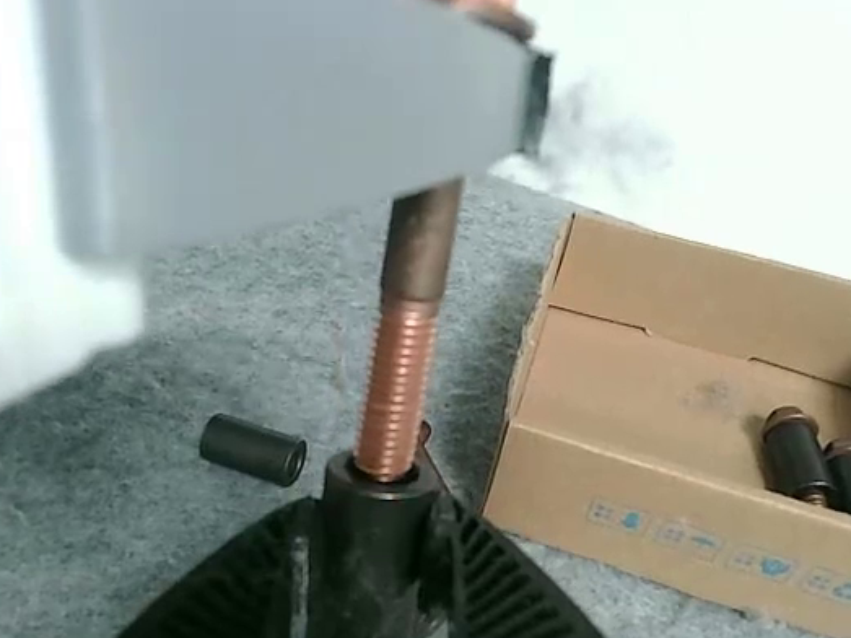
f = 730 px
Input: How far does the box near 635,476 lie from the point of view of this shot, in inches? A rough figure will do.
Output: Roughly 9 inches from the viewpoint.
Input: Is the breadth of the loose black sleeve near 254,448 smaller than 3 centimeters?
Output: yes
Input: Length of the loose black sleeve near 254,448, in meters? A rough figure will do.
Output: Around 0.04 meters, longest side.
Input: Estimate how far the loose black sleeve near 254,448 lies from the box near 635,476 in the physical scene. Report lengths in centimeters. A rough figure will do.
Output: They're about 13 centimeters apart.
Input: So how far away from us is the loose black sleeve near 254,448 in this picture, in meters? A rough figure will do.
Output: The camera is 0.25 meters from the loose black sleeve near 254,448.
